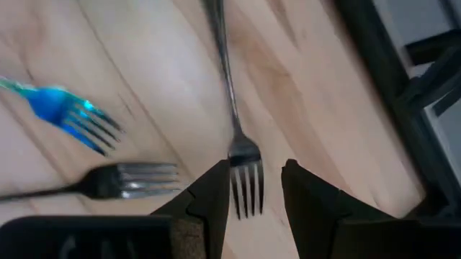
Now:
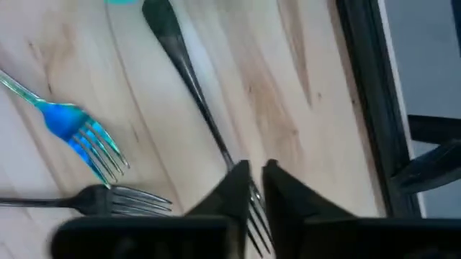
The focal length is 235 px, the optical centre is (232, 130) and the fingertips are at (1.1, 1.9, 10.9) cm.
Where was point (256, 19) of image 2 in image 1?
out of view
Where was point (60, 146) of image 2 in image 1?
[53, 132]
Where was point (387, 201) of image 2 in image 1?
[401, 133]
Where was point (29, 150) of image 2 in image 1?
[22, 141]
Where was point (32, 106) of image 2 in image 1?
[16, 96]
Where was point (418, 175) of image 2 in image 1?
[422, 91]
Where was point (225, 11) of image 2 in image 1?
out of view
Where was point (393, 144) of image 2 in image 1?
[391, 69]
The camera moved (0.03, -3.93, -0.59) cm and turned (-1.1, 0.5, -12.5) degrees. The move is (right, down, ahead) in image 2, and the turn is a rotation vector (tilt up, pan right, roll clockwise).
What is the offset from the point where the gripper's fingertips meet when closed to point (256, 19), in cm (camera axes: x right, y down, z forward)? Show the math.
Same point in image 1: out of view, so can't triangulate
Depth: about 17.9 cm
Right of the camera: about 1.9 cm
Down from the camera: about -8.6 cm
From the fingertips = (right, down, depth) - fingertips = (1.9, -8.6, 17.9) - (1.1, 1.9, 10.9) = (0.8, -10.5, 7.0) cm
Would the fingertips close on that exact spot? no
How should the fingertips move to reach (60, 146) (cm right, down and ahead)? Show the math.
Same point in image 1: (53, 132)
Lens distortion: small
With the camera's turn undone = (53, 132) rotated by (1.1, -0.5, 12.5) degrees = (54, 88)
Parallax in y = 88 - 146 = -58 px
Pixels from centre = 88 - 130 = -42 px
Depth = (focal length * move down - pixels from centre * move ahead) / parallax = (235 * (-3.93) - (-42) * (-0.59)) / (-58) = (-923.55 - 24.78) / (-58) = -948.33 / (-58) = 16.4 cm
Right of the camera: about -12.2 cm
Down from the camera: about 1.1 cm
From the fingertips = (right, down, depth) - fingertips = (-12.2, 1.1, 16.4) - (1.1, 1.9, 10.9) = (-13.3, -0.8, 5.5) cm
Would the fingertips close on that exact spot? no
